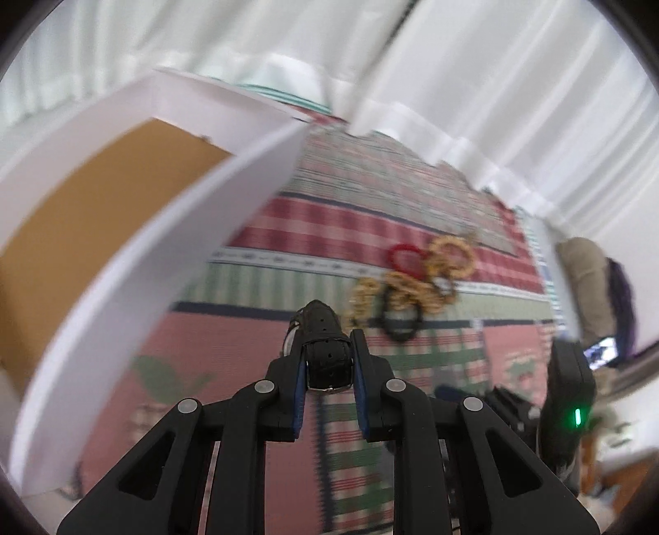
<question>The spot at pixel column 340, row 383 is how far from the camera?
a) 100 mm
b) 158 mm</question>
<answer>a) 100 mm</answer>
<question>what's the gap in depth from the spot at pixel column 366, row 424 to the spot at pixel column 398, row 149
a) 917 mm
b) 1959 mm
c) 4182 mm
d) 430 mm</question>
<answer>d) 430 mm</answer>
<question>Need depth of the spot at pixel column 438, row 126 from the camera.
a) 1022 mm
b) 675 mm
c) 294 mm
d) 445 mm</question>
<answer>d) 445 mm</answer>
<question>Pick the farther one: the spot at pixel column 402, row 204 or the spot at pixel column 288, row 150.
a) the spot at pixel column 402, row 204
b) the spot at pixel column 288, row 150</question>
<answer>a) the spot at pixel column 402, row 204</answer>
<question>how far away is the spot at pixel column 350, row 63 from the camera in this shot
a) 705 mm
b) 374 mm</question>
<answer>b) 374 mm</answer>
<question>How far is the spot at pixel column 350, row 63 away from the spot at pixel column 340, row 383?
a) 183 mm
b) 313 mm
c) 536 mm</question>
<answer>c) 536 mm</answer>
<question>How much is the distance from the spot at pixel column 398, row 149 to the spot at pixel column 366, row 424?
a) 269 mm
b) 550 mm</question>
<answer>b) 550 mm</answer>
